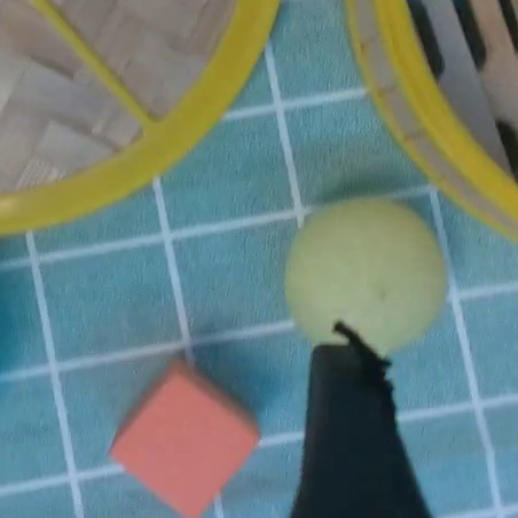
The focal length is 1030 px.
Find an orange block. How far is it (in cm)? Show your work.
Location: (188, 436)
Edge pixels: (147, 487), (224, 393)
Size in pixels = sqrt((224 - 147)**2 + (487 - 393)**2) = 122 px
Physical size ~ 3.9 cm
Distance = focal length * physical size / size in pixels = 1030 * 3.9 / 122 = 32.9 cm
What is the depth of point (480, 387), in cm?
36.6
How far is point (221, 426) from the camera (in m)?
0.332
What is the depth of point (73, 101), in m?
0.346
